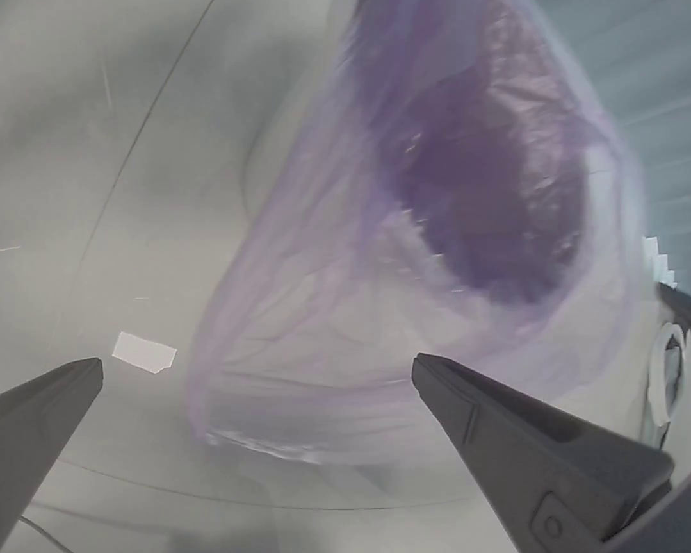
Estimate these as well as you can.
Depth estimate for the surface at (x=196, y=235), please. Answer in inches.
Estimated at 12.0 inches.
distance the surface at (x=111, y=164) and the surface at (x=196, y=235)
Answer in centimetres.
Straight line: 11.2 centimetres.
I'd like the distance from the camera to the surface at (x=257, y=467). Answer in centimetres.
About 35.4 centimetres.
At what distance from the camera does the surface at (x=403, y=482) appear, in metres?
Around 0.470 metres.
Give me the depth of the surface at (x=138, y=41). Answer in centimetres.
Roughly 24.9 centimetres.
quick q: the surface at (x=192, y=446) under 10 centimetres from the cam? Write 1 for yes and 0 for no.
0
